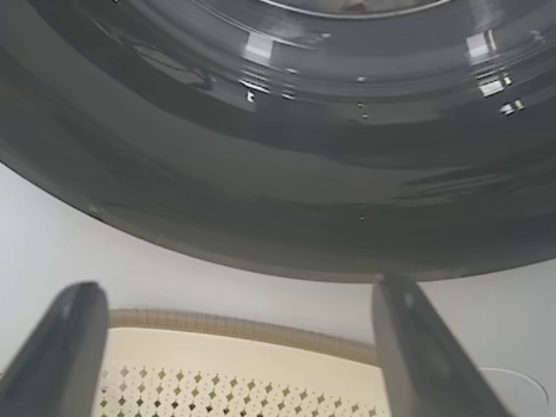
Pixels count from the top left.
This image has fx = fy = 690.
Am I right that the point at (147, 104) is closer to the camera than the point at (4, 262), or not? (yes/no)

Yes

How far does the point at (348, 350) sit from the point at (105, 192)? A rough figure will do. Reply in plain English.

roughly 204 mm

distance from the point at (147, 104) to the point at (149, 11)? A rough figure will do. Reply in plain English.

I'd say 43 mm.

